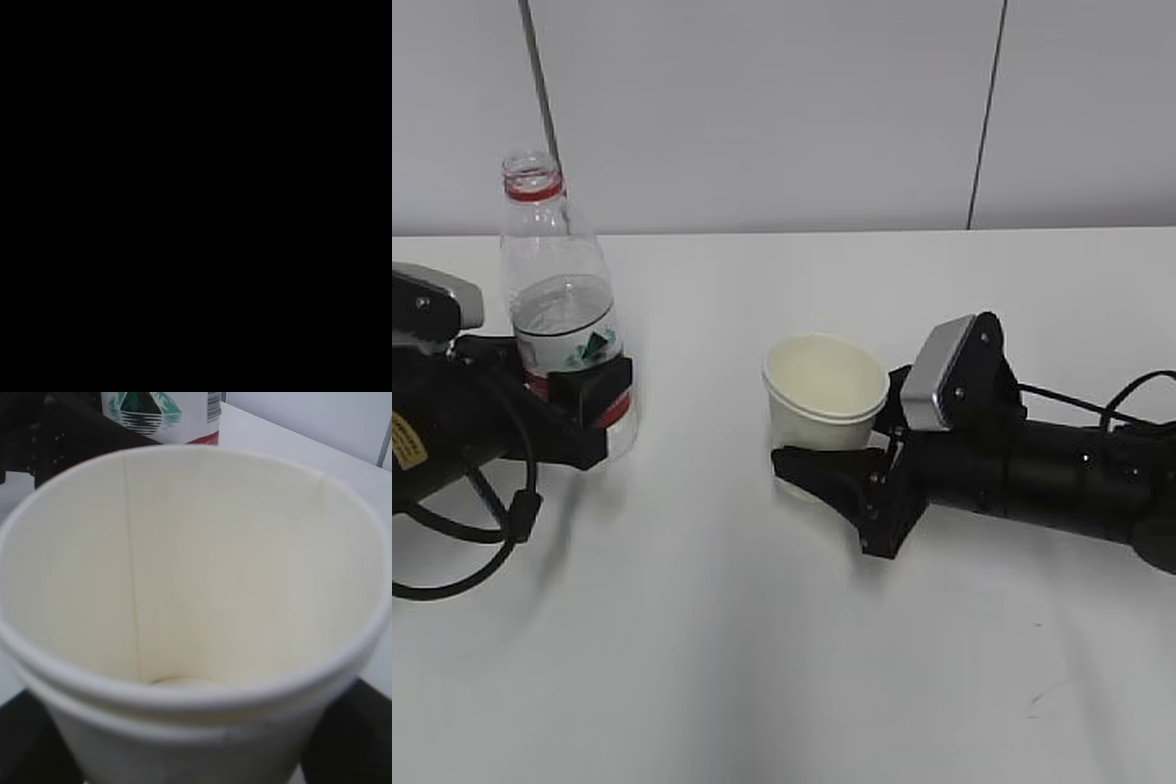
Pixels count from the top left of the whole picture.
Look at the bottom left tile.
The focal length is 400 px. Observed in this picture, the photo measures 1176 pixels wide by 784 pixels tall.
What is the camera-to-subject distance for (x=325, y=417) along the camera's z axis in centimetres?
48.9

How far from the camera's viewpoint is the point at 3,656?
20.8cm

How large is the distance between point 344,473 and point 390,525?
116 millimetres

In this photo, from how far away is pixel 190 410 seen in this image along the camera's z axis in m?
0.201

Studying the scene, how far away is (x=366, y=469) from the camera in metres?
0.433

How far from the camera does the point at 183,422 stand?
20.2 cm

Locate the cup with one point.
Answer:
[195, 555]

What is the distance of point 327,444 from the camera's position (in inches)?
19.58

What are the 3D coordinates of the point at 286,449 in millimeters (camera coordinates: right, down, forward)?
(110, -168, 482)

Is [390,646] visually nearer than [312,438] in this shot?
Yes

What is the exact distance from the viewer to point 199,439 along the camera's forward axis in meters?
0.210

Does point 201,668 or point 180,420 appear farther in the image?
point 180,420

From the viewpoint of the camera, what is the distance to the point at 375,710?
77mm

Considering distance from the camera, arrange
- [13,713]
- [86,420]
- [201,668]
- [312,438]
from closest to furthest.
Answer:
[13,713] → [201,668] → [86,420] → [312,438]

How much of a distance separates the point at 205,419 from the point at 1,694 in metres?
0.168

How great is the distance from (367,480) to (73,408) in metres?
0.320

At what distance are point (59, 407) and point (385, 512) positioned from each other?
0.923ft

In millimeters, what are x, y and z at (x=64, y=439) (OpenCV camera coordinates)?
(-66, -74, 199)
